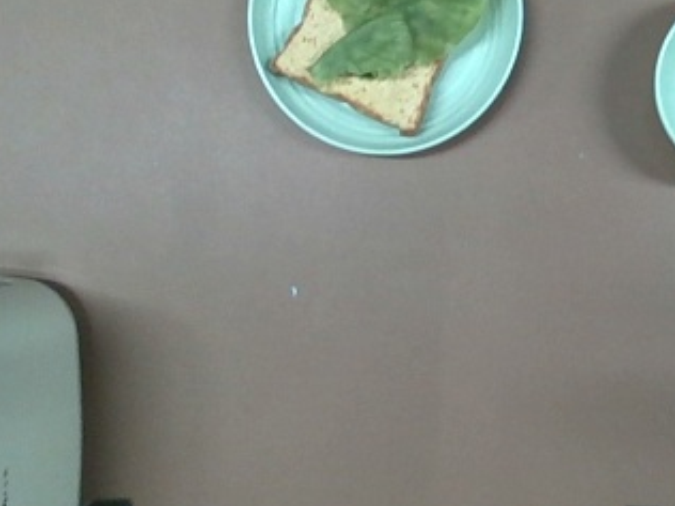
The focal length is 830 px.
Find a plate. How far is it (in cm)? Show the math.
Location: (475, 75)
Opposite edges: (248, 16), (522, 16)
Apparent size = 522 - 248 = 274 px
True size ≈ 19.9 cm
Depth = focal length * true size / apparent size = 830 * 19.9 / 274 = 60.3 cm
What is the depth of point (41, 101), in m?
0.632
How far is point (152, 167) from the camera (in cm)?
63.0
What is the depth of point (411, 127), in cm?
59.7
